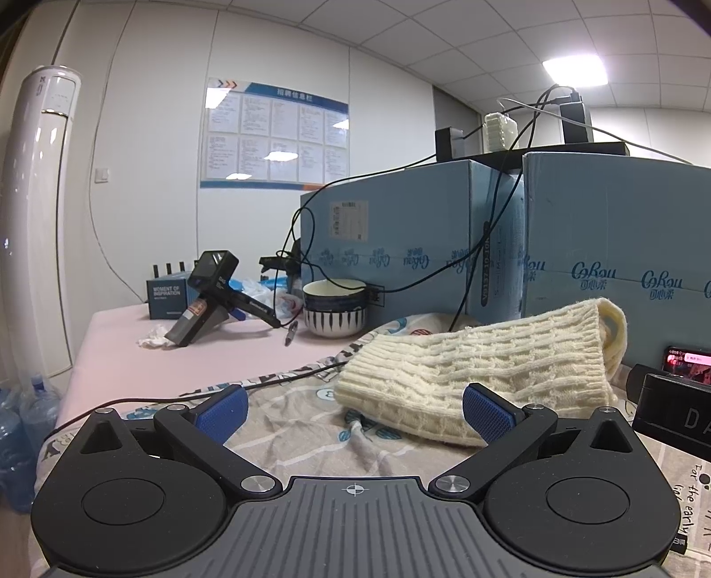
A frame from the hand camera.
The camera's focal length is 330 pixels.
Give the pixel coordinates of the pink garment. Not in frame
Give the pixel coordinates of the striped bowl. (335, 323)
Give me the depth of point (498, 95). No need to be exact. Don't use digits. Two hundred ninety-four centimetres
